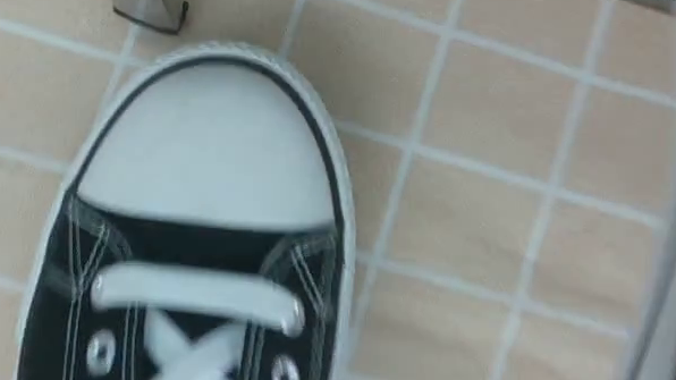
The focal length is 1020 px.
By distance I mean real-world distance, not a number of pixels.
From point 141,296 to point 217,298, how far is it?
2.0cm

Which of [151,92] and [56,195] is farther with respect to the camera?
[56,195]

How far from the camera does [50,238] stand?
11.15 inches

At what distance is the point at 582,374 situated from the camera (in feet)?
1.08

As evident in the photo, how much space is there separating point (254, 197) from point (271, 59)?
0.04m

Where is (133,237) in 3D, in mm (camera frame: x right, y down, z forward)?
(-54, 13, 267)

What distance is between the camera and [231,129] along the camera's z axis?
0.27 m

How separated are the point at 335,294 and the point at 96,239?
0.07 meters

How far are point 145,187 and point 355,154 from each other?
3.26 inches

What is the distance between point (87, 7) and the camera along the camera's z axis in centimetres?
32.8

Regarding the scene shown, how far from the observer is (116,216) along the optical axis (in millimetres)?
270

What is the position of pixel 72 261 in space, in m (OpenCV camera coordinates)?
(-0.072, 0.019, 0.274)

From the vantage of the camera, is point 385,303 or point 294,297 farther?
point 385,303

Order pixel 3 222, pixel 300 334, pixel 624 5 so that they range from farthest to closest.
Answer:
pixel 624 5, pixel 3 222, pixel 300 334

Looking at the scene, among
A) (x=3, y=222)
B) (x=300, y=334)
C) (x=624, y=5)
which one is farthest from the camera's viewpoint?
(x=624, y=5)

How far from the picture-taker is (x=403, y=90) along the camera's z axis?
0.33 metres

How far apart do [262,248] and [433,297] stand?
80 mm

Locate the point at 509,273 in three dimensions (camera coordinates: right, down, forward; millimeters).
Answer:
(55, 27, 331)

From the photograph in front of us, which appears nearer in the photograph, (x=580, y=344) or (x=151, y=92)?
(x=151, y=92)

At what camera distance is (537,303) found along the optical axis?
0.33m

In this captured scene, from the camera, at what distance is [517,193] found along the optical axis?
0.33 meters

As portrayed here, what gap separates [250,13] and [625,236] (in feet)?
0.46

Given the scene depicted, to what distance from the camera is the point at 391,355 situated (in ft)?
1.06
